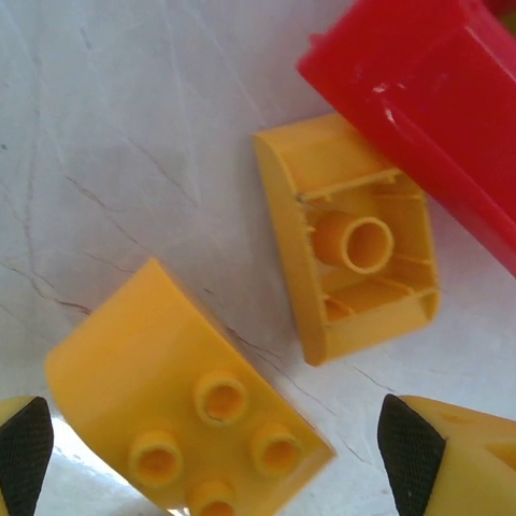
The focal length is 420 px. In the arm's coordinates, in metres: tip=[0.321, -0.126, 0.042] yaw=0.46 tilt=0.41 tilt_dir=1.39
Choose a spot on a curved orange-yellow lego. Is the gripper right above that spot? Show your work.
Curved orange-yellow lego: at (186, 403)
Going straight down, the gripper lands at: (215, 419)
Gap right in the picture ≈ -0.007 m
Gap up in the picture ≈ 0.008 m
Picture right, in the arm's axes = (cos(yaw), sin(yaw)) = (cos(0.46), sin(0.46)) = (0.896, 0.444)
Picture up, in the arm's axes = (-sin(yaw), cos(yaw)) = (-0.444, 0.896)
Move = gap right × picture right + gap up × picture up = -0.007 × (0.896, 0.444) + 0.008 × (-0.444, 0.896) = (-0.010, 0.004) m
Goal = tip + move = (0.321, -0.126) + (-0.010, 0.004) = (0.311, -0.122) m
Length of the move = √((-0.010)² + 0.004²) = 0.011 m
Lined up (within 0.02 m)? 0.011 < 0.02, so yes
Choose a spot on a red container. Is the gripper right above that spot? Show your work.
Red container: at (455, 129)
Going straight down, the gripper lands at: (215, 419)
Gap right in the picture ≈ 0.044 m
Gap up in the picture ≈ 0.061 m
Picture right, in the arm's axes = (cos(yaw), sin(yaw)) = (cos(0.46), sin(0.46)) = (0.896, 0.444)
Picture up, in the arm's axes = (-sin(yaw), cos(yaw)) = (-0.444, 0.896)
Move = gap right × picture right + gap up × picture up = 0.044 × (0.896, 0.444) + 0.061 × (-0.444, 0.896) = (0.012, 0.074) m
Goal = tip + move = (0.321, -0.126) + (0.012, 0.074) = (0.333, -0.052) m
Length of the move = √(0.012² + 0.074²) = 0.075 m
Lined up (within 0.02 m)? 0.075 ≥ 0.02, so no
